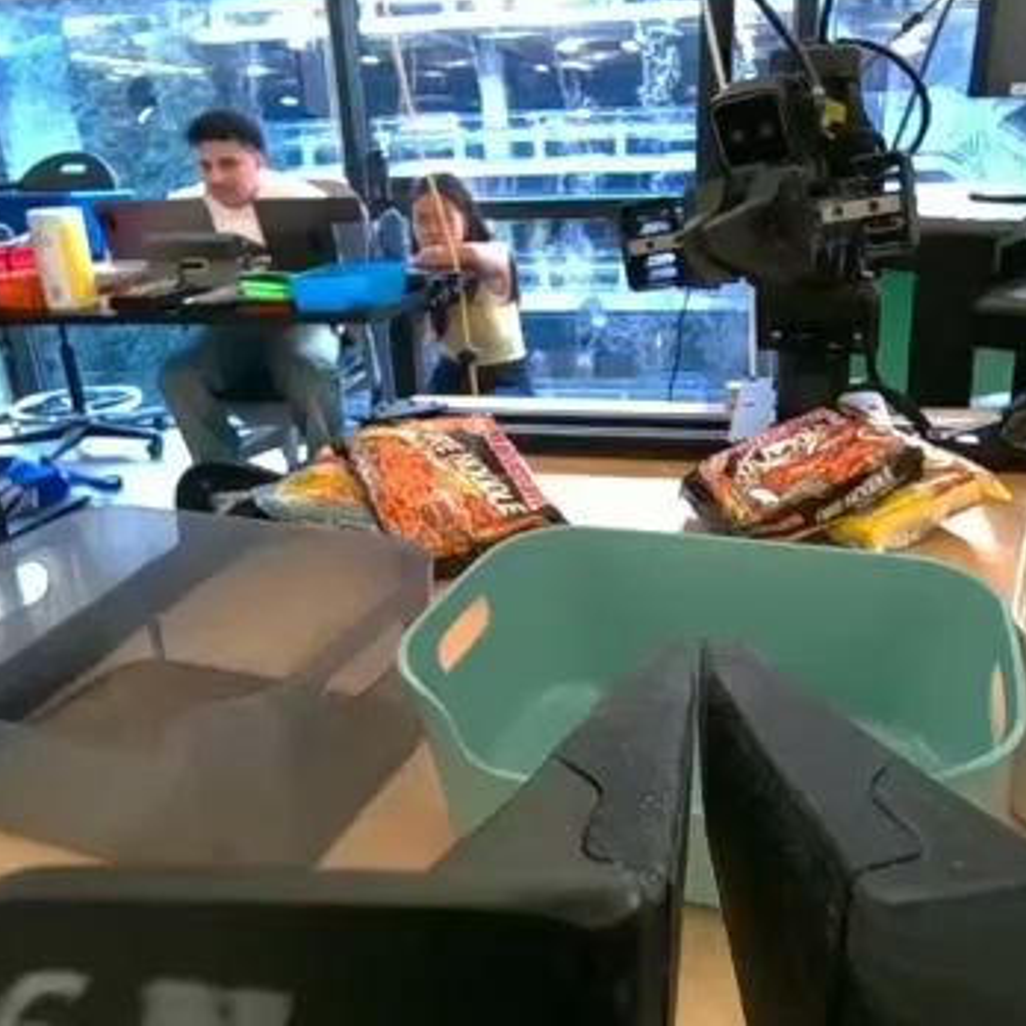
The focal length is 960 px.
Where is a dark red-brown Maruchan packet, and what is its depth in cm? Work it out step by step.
Position in the image: (815, 470)
Endpoints: (701, 518), (898, 433)
Apparent size = sqrt((898 - 701)^2 + (518 - 433)^2) = 215 px
Physical size ≈ 13.2 cm
Distance from the camera = focal length * physical size / apparent size = 960 * 13.2 / 215 = 58.9 cm
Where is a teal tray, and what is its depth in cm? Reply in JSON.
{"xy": [880, 626], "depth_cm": 40.3}
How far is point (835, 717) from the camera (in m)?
0.082
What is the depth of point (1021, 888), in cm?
3.8
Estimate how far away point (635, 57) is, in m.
3.190
